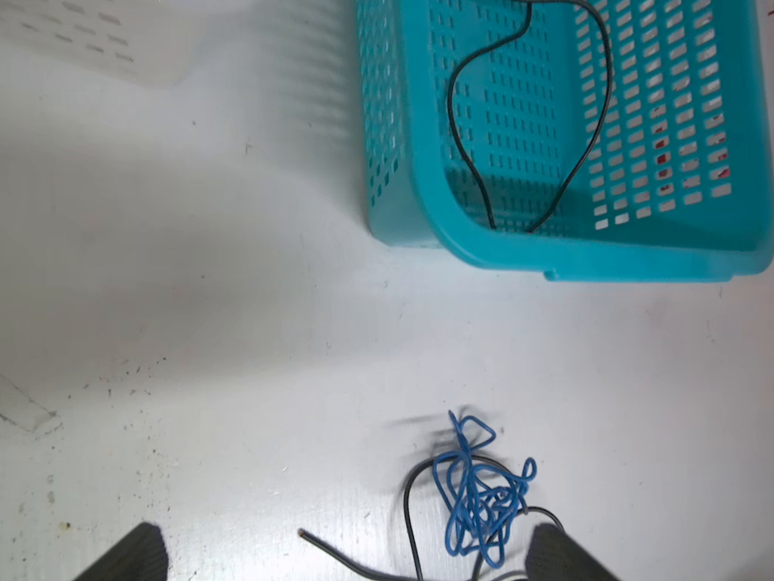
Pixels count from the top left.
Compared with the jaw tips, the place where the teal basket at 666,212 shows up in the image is higher.
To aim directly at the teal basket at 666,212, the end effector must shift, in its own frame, up.
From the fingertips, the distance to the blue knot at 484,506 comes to 17.3 centimetres.
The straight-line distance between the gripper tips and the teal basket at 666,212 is 30.5 centimetres.
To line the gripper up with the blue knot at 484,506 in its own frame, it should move 8.6 centimetres right and 11.0 centimetres down.
